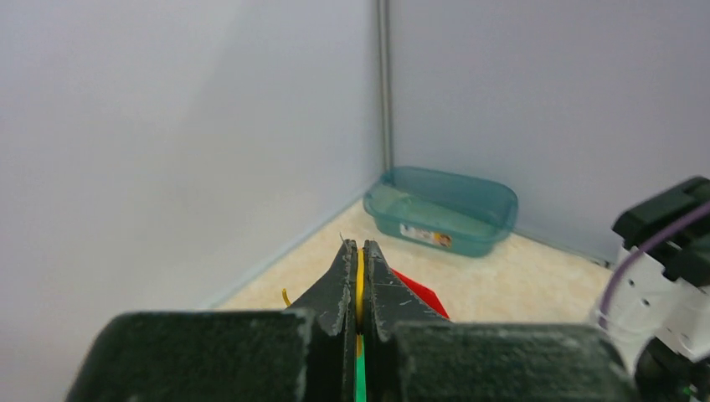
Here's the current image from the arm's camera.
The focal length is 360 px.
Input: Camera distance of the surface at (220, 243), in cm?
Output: approximately 78.8cm
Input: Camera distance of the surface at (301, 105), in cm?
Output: approximately 83.6cm
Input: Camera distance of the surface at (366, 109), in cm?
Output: approximately 102.2cm
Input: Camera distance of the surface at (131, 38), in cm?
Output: approximately 53.6cm
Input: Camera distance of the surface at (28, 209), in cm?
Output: approximately 51.1cm
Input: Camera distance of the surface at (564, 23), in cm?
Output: approximately 69.8cm
